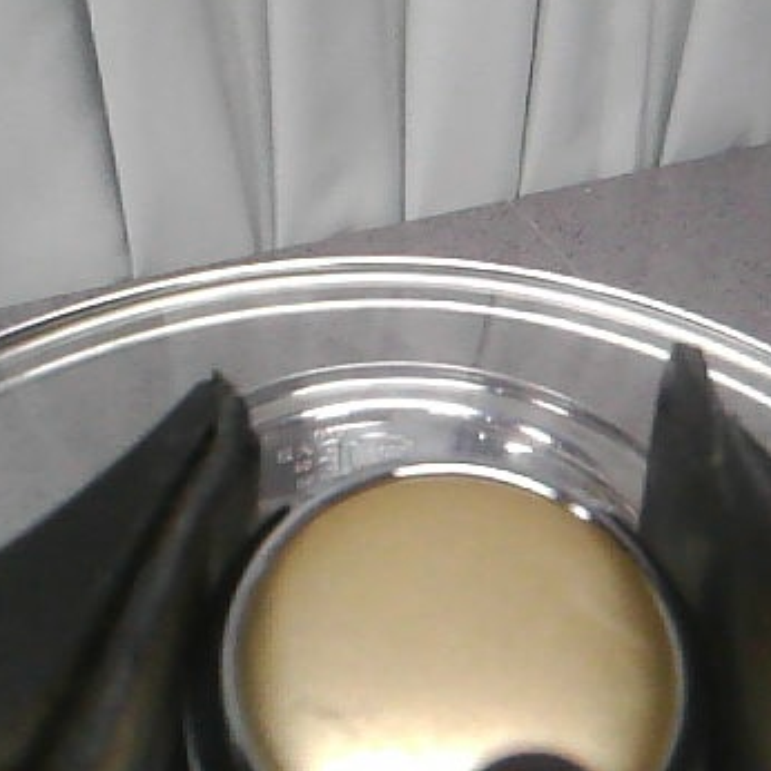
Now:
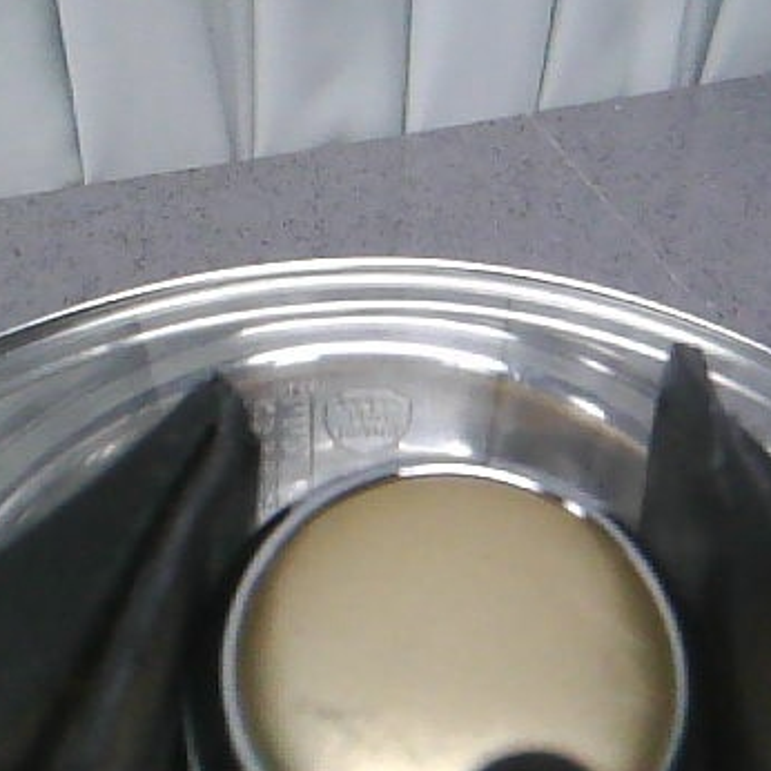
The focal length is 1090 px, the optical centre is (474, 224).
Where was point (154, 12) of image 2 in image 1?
[190, 133]
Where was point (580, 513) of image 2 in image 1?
moved
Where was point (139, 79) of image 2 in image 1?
[178, 188]
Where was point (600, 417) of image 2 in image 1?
[532, 444]
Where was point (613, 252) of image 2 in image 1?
hidden
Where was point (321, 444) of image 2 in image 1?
hidden
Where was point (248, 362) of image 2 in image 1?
[295, 416]
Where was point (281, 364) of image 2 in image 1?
[317, 416]
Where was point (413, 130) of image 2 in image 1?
[411, 218]
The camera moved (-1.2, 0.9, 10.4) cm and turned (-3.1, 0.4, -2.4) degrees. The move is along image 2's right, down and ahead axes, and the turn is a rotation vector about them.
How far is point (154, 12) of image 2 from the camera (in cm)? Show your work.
In image 1: (190, 133)
Lens distortion: small
With the camera's turn undone = (190, 133) rotated by (3.1, -0.4, 2.4) degrees = (185, 61)
Shift in y = 61 - 12 = 49 px
Pixels from centre = 61 - 224 = -163 px
Depth = (focal length * move down - pixels from centre * move ahead) / shift = (1090 * 0.9 - (-163) * 10.4) / 49 = (981 - (-1695.2)) / 49 = 2676.2 / 49 = 54.6 cm
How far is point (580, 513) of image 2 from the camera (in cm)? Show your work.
In image 1: it moved, so can't triangulate
Estimated depth ≈ 10.5 cm
